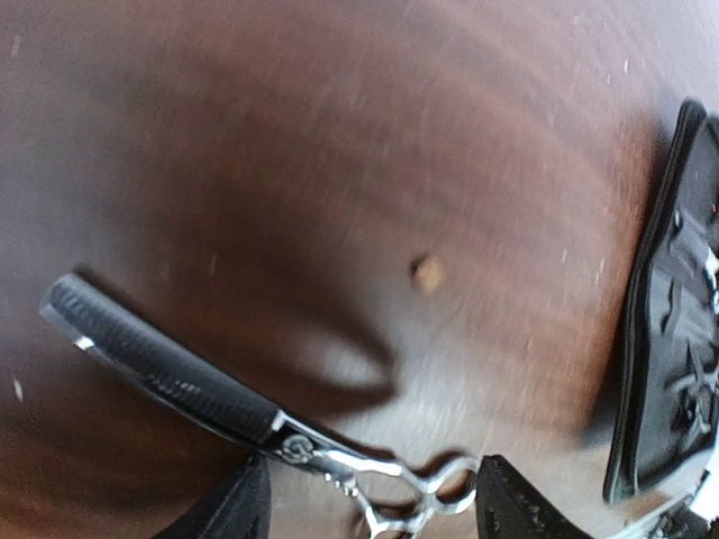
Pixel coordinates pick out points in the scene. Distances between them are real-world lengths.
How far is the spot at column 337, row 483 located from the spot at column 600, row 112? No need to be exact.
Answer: Roughly 0.17 m
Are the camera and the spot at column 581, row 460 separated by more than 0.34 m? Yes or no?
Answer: No
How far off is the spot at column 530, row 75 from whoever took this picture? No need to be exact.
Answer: Roughly 0.10 m
